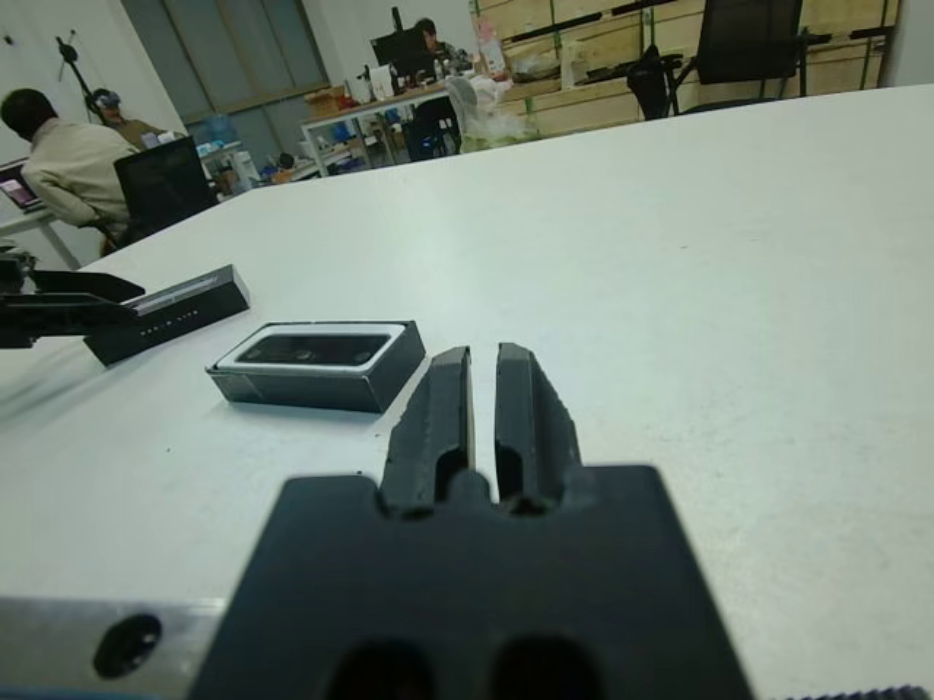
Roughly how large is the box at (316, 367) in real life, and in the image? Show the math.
Physical size ≈ 11.4 cm
Endpoints: (206, 369), (416, 366)
Size in pixels = √((416 − 206)² + (369 − 366)²) = 210 px
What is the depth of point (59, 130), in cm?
174.4
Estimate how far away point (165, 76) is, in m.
3.380
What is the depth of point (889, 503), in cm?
11.8
